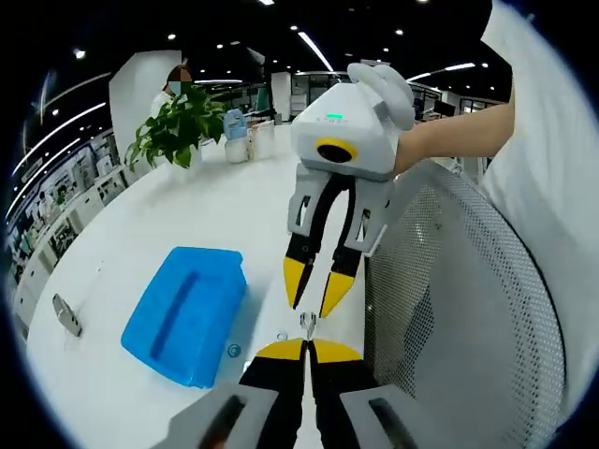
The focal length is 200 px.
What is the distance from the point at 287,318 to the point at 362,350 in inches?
3.69

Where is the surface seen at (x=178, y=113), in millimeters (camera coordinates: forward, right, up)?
(392, -392, 383)

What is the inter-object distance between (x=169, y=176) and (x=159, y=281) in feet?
2.309

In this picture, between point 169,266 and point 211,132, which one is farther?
point 211,132

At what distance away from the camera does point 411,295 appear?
20.5 centimetres

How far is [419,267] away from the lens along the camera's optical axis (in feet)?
0.684

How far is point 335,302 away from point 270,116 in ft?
6.673

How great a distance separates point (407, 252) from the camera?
235 millimetres

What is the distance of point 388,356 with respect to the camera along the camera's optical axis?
19.1 cm

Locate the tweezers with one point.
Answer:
[308, 324]

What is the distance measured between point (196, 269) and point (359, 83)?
298mm

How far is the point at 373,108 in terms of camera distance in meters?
0.089

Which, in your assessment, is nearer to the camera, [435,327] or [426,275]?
[435,327]

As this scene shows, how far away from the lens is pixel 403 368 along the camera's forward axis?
16.5cm

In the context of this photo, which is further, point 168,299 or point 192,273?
point 192,273

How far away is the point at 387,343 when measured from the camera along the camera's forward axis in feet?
0.665

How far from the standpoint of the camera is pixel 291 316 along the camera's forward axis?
0.221m

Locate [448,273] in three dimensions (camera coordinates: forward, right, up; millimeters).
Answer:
(167, 144, -32)
